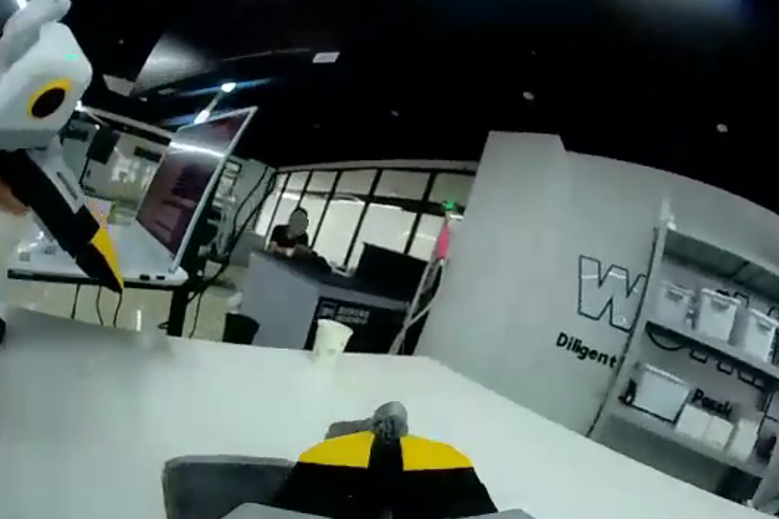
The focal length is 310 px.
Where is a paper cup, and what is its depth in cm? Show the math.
Location: (334, 335)
Edge pixels: (329, 358), (336, 322)
Apparent size = sqrt((336 - 329)^2 + (358 - 322)^2) = 37 px
True size: about 7.3 cm
Depth = focal length * true size / apparent size = 310 * 7.3 / 37 = 61.2 cm
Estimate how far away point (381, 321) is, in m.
2.61
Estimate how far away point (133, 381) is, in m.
0.29
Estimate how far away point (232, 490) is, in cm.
19.8
